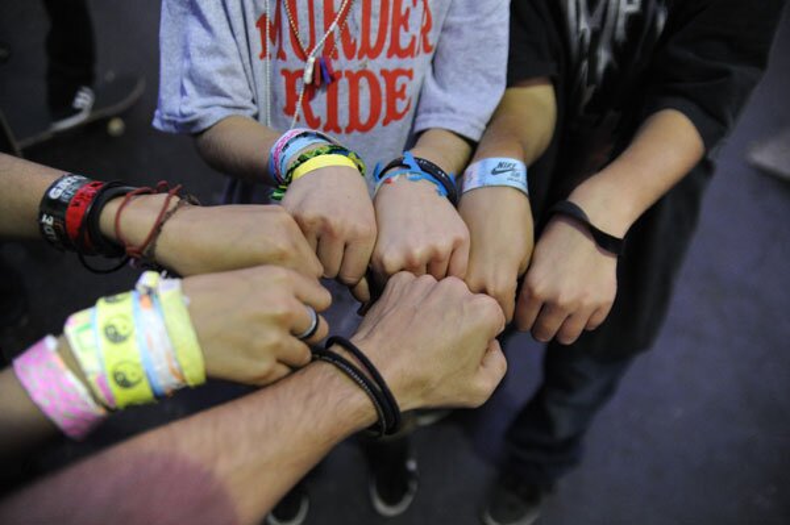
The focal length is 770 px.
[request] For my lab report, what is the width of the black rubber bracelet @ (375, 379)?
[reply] approximately 5 millimeters
